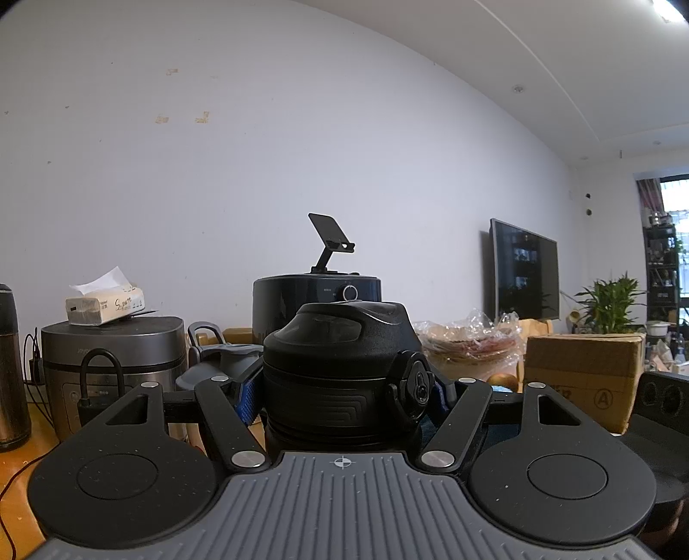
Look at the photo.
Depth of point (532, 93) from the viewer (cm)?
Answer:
161.4
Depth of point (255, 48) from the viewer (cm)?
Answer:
93.7
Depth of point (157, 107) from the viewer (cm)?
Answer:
77.3
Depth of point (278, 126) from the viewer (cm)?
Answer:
99.8
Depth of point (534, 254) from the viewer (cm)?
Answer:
174.0
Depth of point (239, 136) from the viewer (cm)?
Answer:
92.7
